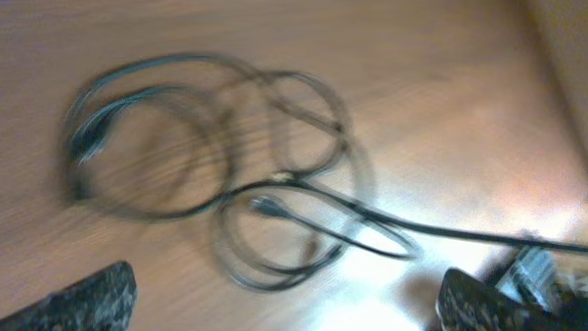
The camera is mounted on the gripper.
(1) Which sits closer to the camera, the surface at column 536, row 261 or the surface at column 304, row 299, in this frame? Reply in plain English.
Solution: It's the surface at column 304, row 299.
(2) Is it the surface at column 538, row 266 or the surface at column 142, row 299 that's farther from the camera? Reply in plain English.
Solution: The surface at column 538, row 266 is deeper.
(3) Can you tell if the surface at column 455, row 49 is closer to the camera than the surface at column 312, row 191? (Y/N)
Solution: N.
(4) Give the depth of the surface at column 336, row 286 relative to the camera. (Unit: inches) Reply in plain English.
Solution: About 14.3 in from the camera.
